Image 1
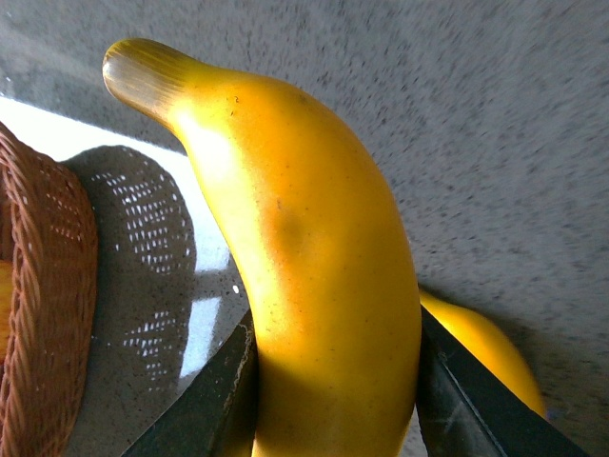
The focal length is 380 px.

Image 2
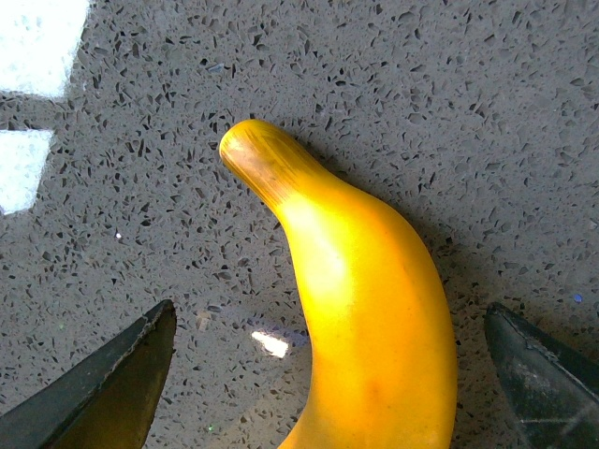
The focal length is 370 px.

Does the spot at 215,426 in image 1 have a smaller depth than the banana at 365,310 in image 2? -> yes
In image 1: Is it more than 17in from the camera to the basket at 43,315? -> no
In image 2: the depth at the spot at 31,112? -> 4.3in
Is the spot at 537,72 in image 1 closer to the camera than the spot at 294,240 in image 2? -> no
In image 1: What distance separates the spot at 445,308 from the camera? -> 7.0in
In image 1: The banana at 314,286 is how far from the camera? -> 2.8in
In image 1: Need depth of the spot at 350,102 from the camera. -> 8.5in
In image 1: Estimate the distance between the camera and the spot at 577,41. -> 6.9in
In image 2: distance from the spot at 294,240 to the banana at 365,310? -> 1.0in
